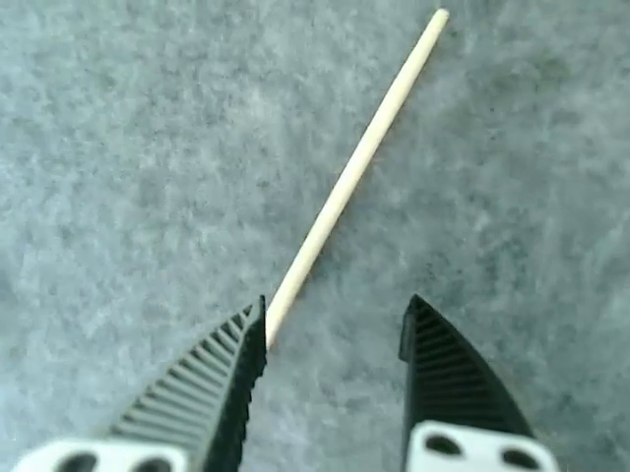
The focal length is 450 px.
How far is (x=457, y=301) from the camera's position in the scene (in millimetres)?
146

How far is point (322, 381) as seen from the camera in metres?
0.16

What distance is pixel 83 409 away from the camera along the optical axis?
6.56 inches

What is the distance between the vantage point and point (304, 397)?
0.16 metres

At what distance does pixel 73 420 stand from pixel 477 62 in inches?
7.25

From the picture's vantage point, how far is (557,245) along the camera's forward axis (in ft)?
0.46

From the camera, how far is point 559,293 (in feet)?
0.47

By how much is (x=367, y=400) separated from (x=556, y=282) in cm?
7.4

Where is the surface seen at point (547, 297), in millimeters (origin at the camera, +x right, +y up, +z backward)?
(77, -21, -145)

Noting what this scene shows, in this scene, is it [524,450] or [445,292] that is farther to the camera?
[445,292]

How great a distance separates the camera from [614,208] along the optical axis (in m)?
0.14

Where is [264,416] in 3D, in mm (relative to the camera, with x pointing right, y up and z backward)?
(-16, -66, -162)

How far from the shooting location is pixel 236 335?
0.359ft

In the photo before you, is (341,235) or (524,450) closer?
(524,450)

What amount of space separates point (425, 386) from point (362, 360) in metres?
0.06

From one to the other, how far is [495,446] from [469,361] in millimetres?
29
